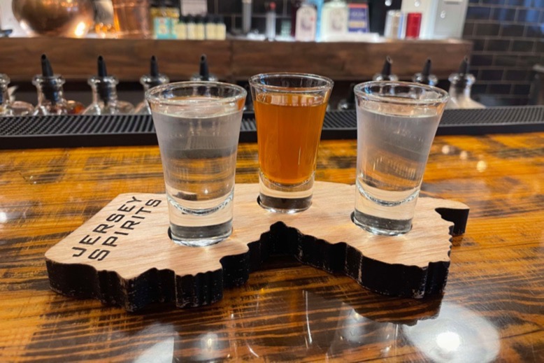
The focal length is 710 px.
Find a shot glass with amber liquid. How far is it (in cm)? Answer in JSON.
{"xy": [289, 136], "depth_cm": 37.0}
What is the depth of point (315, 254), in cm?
36.2
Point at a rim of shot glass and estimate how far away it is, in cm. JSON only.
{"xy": [192, 84], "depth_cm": 35.4}
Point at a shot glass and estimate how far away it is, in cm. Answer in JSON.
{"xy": [198, 156], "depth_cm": 33.1}
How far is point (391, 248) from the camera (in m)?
0.348
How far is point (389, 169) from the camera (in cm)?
35.1
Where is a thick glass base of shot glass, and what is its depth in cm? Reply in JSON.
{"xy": [200, 222], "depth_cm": 34.6}
